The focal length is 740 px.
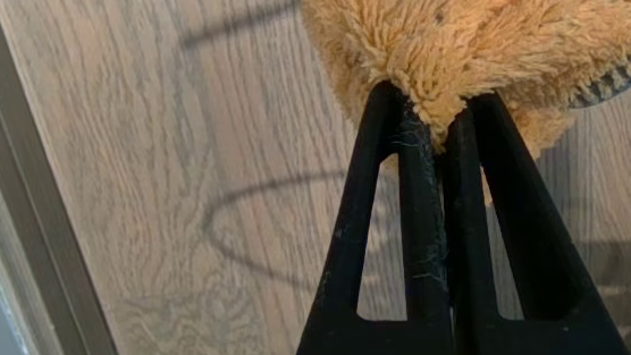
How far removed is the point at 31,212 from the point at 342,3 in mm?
418

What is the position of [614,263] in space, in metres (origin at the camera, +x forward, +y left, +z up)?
(0.525, -0.216, -0.062)

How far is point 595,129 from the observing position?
0.479 meters

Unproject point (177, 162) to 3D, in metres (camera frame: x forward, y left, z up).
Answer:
(0.519, 0.094, 0.011)

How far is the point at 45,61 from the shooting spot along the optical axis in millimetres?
493

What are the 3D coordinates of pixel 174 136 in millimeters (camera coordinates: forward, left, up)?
(510, 95, 28)

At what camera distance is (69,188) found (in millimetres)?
536

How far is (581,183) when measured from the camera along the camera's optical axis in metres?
0.498

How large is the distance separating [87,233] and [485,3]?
47.3 centimetres

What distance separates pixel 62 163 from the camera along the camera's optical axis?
1.730ft

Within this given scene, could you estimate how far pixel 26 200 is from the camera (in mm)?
501

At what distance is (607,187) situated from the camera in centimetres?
49.7

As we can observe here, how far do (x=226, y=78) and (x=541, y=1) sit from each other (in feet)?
1.229

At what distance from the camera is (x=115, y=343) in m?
0.600

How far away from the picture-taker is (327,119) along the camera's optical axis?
1.621 ft
